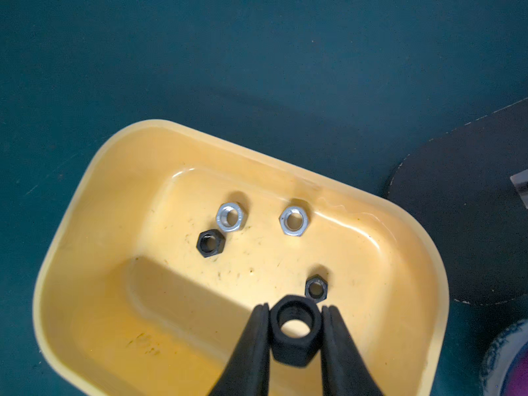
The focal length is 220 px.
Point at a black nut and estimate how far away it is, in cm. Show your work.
Position in the image: (295, 338)
Edges: (271, 331), (320, 331)
Span in pixels = 320 - 271 = 49 px
True span ~ 1.7 cm
Depth = focal length * true span / span in pixels = 220 * 1.7 / 49 = 7.6 cm
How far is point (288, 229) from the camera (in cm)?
18.8
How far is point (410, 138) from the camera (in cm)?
20.7
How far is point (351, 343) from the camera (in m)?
0.073
